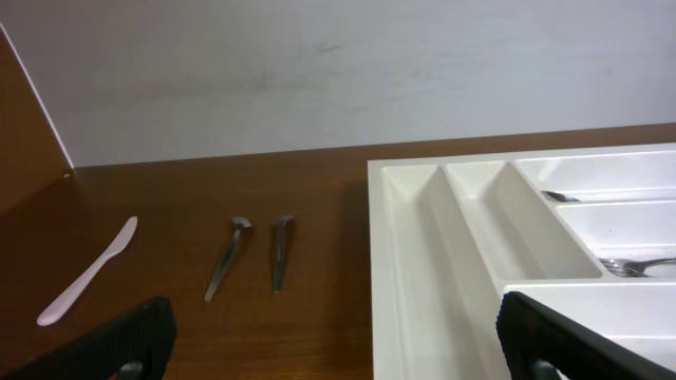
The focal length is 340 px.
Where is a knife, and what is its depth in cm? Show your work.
Location: (90, 270)
Endpoints: (41, 325), (136, 223)
Size in the image = √((136 − 41)² + (325 − 223)²) = 139 px
Physical size ≈ 15.7 cm
Distance = focal length × physical size / size in the image = 340 × 15.7 / 139 = 38.4 cm
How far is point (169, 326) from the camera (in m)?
0.094
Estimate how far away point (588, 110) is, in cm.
58.7
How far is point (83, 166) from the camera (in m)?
0.656
